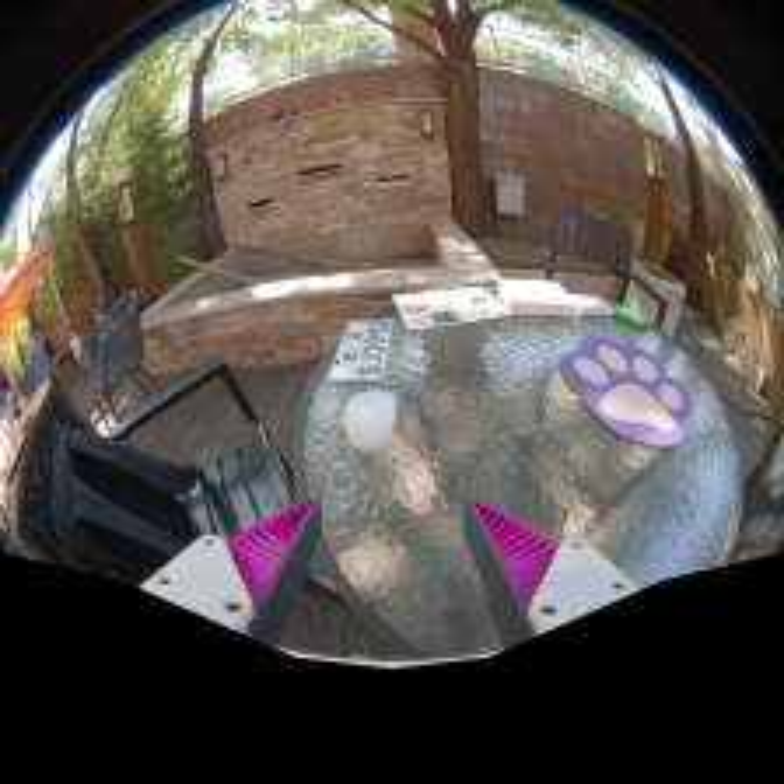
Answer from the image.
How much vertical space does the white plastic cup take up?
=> ~35mm.
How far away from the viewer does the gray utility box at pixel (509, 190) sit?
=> ~2518mm.
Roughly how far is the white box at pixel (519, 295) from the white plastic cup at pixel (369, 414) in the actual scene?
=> ~415mm.
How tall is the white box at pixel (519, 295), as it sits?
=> ~34mm.
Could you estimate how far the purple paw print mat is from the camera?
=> ~367mm.
